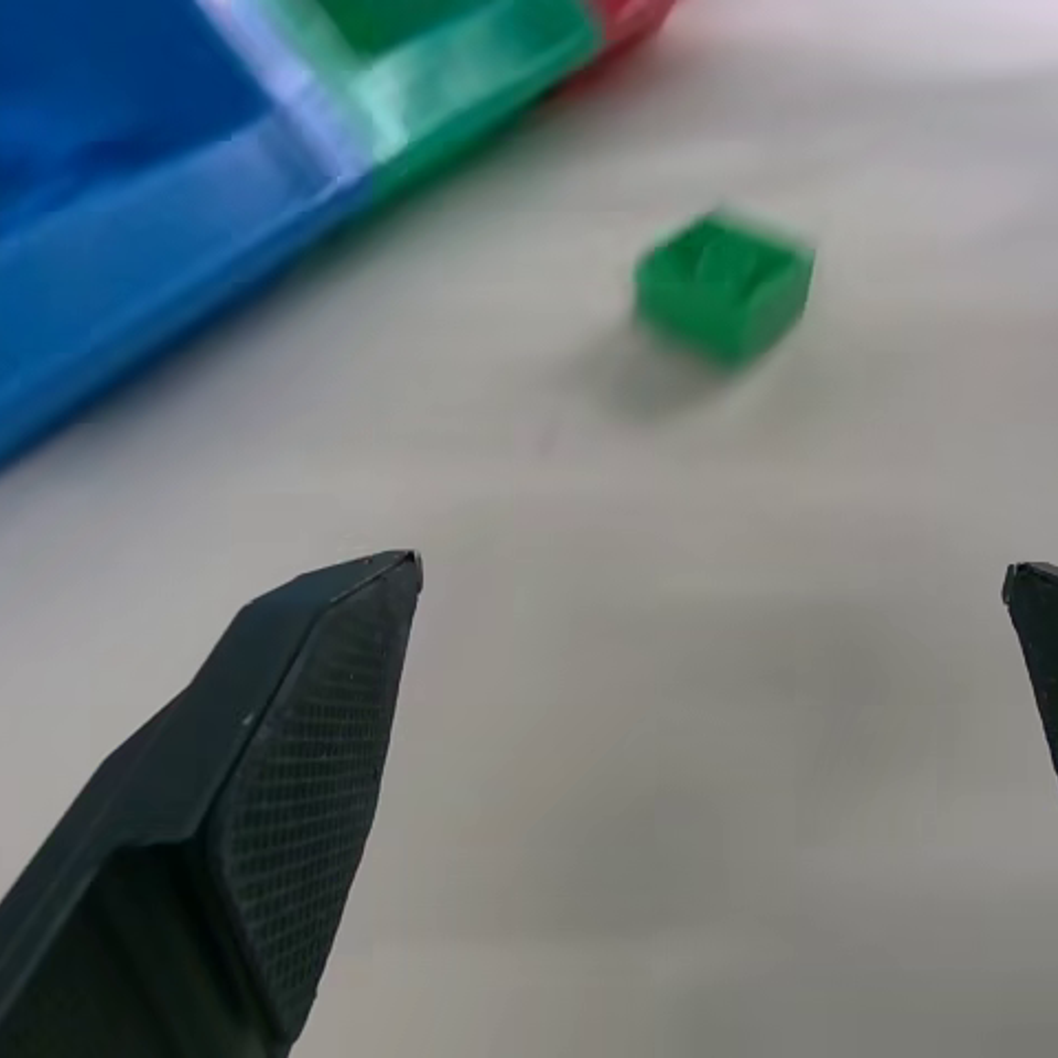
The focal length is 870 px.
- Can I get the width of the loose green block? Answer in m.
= 0.039
